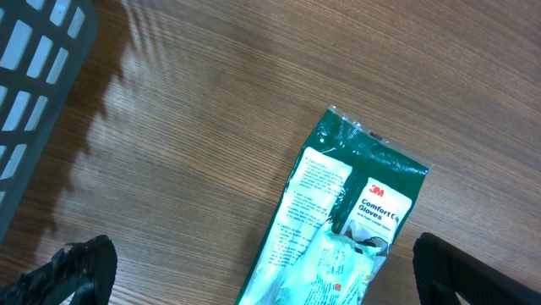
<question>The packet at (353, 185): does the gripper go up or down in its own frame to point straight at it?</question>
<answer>down</answer>
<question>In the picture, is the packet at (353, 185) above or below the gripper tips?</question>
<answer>above</answer>
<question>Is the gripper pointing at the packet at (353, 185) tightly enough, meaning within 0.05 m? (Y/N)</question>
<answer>N</answer>
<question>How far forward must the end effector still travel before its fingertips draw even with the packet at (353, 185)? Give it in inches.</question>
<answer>6.3 in</answer>
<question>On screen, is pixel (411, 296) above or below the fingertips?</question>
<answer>below</answer>
